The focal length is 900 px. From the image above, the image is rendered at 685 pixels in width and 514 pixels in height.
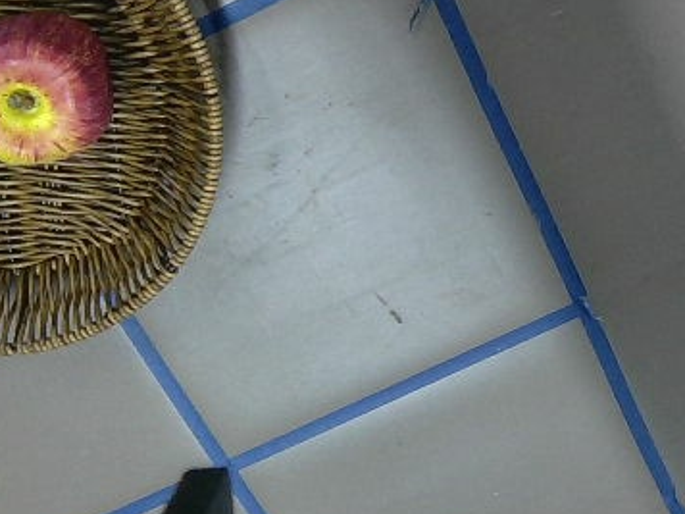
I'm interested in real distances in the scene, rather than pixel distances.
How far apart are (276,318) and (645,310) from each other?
21.6cm

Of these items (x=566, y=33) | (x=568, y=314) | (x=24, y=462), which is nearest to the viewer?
(x=566, y=33)

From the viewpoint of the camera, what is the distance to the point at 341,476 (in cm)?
57.2

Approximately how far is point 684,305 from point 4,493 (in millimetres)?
428

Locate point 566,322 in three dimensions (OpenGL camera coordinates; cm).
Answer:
(13.2, -3.9, -52.4)

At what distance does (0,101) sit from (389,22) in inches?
7.37

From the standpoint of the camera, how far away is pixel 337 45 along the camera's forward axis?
461 millimetres

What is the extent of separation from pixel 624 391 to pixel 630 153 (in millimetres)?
153

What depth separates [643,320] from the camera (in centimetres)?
52.2

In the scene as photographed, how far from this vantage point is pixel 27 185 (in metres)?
0.488

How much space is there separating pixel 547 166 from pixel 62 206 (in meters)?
0.262

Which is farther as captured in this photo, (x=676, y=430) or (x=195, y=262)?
(x=676, y=430)

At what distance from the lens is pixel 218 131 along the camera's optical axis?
0.436 metres

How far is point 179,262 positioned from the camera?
463mm

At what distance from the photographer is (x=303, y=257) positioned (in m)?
0.511

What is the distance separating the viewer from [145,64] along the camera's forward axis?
18.14 inches

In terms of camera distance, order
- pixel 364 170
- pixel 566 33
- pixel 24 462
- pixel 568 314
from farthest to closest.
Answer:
1. pixel 24 462
2. pixel 568 314
3. pixel 364 170
4. pixel 566 33

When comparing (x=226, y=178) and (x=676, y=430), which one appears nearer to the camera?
(x=226, y=178)

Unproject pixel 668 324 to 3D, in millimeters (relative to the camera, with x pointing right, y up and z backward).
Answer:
(193, -40, -523)

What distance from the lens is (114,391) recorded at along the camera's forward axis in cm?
55.0

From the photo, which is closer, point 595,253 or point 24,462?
point 595,253

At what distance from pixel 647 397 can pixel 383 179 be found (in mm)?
215

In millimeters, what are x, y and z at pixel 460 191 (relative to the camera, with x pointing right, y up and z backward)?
(65, 36, -492)
